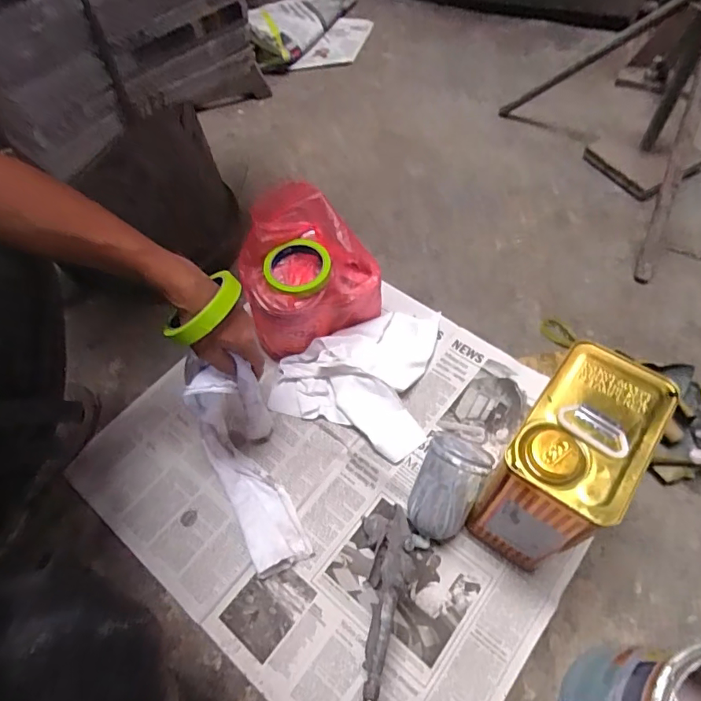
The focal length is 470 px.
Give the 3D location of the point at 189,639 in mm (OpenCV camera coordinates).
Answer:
(-196, 350, 568)

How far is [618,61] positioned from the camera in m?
1.145

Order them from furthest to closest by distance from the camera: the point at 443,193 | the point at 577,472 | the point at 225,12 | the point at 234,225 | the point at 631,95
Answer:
the point at 631,95
the point at 443,193
the point at 234,225
the point at 225,12
the point at 577,472

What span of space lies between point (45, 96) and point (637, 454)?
68.0cm

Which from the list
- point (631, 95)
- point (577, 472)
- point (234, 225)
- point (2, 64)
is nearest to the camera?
point (577, 472)

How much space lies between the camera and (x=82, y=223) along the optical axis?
418 millimetres

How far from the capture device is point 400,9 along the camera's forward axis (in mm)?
1522

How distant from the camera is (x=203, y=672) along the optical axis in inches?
21.70

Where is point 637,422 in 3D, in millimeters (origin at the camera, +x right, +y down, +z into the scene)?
(263, 66, 433)

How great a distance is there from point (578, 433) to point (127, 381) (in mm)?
670

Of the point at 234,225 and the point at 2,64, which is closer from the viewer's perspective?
the point at 2,64

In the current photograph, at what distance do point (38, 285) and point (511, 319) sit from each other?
681 mm

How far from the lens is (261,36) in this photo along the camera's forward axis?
1.296 m

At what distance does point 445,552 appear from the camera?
24.06 inches

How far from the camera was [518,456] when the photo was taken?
1.391 feet

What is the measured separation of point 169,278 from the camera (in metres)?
0.460

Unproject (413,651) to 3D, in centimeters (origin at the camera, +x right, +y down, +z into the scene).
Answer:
(7.4, 35.4, 55.2)

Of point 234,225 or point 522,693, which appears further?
point 234,225

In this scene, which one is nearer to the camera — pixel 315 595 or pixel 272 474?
pixel 315 595

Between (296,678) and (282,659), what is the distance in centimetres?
2.6

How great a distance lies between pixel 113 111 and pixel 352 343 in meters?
0.441

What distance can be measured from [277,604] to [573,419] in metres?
0.418

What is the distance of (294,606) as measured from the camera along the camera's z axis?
1.920ft
